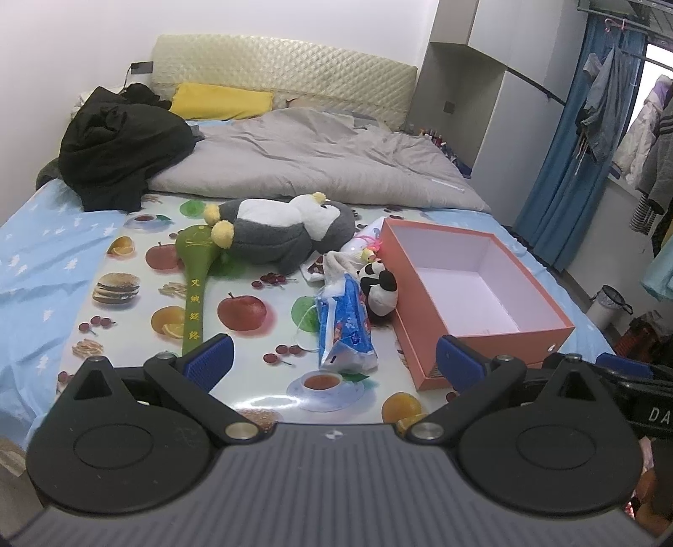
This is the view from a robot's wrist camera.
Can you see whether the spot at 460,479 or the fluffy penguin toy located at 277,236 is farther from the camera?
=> the fluffy penguin toy located at 277,236
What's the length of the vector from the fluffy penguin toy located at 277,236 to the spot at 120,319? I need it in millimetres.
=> 328 millimetres
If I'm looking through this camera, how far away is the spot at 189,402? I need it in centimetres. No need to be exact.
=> 7 centimetres
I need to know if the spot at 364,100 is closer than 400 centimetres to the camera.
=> yep
